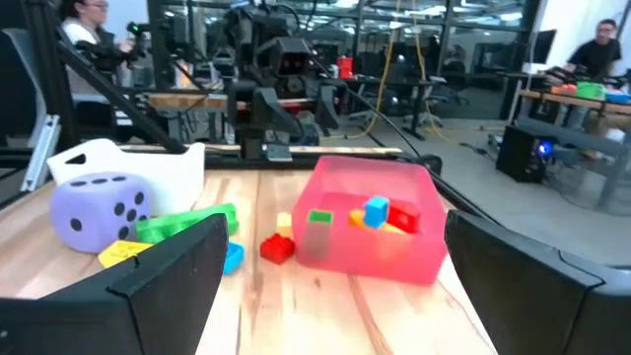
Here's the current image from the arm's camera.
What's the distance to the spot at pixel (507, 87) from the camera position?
4.78 m
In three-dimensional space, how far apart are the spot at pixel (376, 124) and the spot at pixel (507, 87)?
2.19 m
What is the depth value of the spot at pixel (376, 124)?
4.37 m
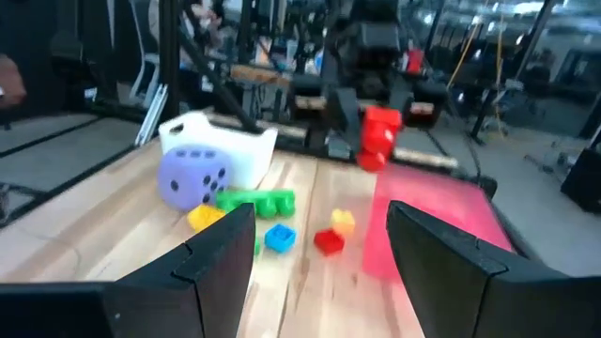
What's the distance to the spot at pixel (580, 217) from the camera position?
2.43 m
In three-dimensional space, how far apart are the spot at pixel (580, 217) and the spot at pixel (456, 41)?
2.59 m
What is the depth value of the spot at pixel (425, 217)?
0.09 m
